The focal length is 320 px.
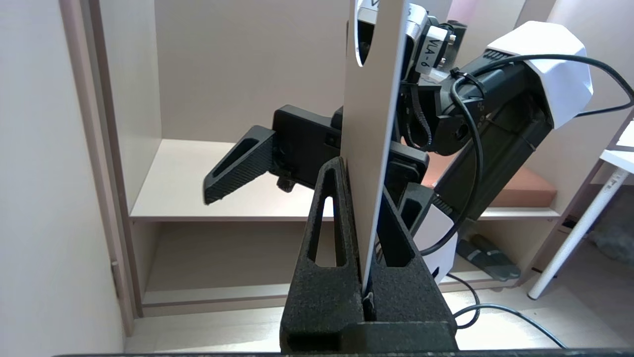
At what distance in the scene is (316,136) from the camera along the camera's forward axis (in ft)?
0.739

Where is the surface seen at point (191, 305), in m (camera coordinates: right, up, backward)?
(-0.401, -0.388, -1.009)

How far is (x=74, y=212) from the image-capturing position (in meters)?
0.587

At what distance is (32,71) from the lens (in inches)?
18.15

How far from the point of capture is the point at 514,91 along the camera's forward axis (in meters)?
0.387

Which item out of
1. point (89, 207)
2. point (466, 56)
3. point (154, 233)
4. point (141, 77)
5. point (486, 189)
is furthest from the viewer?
point (466, 56)

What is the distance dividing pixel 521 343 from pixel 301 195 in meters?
0.972

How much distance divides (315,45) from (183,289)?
0.933 m

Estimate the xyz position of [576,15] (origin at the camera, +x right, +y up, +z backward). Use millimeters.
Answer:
(906, 585, -1129)

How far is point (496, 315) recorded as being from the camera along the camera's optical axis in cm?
123.5

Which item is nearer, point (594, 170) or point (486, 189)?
point (486, 189)

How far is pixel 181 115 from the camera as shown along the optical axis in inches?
45.45

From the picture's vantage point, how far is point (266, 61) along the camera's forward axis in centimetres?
112.3

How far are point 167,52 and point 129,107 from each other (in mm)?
349

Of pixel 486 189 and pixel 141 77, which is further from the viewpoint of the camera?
pixel 141 77

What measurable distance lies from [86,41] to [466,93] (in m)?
0.661

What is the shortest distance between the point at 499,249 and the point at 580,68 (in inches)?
48.92

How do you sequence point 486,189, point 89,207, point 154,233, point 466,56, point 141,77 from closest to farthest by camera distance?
point 486,189 < point 89,207 < point 141,77 < point 154,233 < point 466,56

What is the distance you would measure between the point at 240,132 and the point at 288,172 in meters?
1.031

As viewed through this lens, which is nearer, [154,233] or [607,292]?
[154,233]

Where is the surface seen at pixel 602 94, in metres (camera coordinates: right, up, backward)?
(0.968, 0.297, -1.097)

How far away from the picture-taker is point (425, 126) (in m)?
0.318

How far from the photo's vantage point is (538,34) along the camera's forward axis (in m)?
0.405
